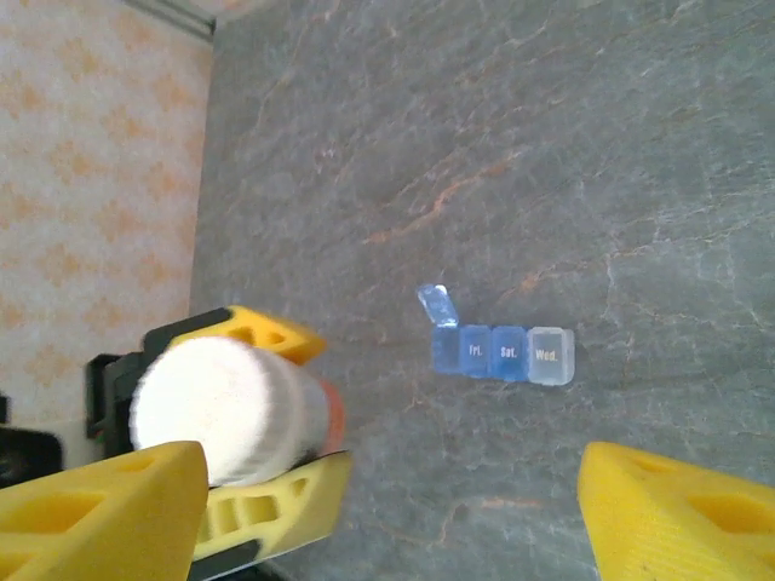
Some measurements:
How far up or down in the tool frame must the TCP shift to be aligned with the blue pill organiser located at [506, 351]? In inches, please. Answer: Down: 4.9 inches
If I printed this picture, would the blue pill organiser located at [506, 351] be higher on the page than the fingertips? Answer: Yes
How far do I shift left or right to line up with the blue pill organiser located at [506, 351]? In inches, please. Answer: Right: 3.3 inches
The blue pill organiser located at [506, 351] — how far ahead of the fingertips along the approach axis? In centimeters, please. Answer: 22.8 centimeters
